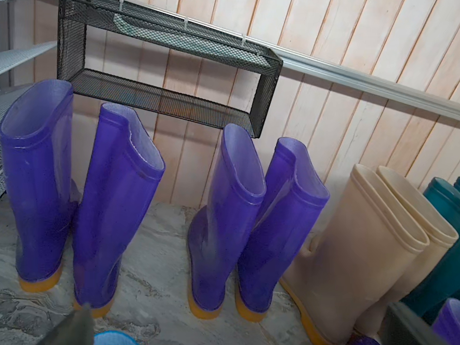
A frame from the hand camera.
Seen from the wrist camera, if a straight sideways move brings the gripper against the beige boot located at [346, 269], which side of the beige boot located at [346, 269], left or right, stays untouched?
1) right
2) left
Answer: 1) right
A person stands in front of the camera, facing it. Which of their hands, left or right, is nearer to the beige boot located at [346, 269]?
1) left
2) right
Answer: 1) left
